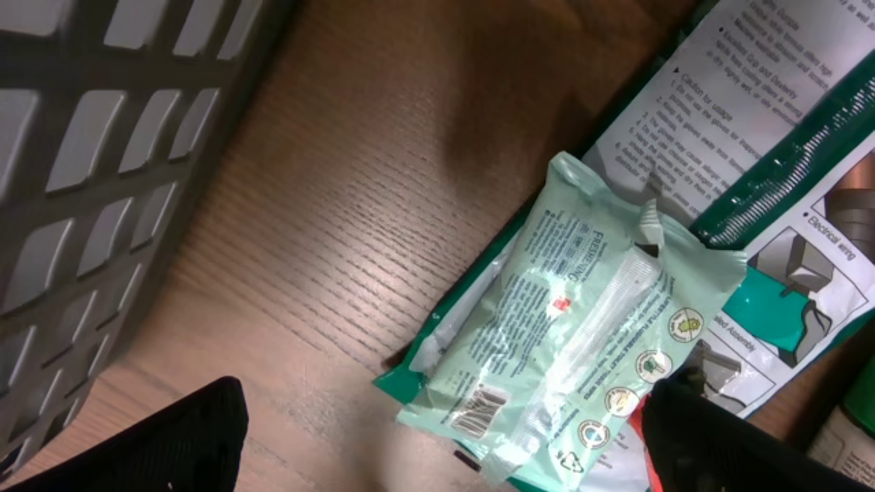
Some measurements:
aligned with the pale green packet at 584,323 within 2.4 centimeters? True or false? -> false
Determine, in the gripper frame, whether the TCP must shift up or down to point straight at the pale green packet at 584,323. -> down
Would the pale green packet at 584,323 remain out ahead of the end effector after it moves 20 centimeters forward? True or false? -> false
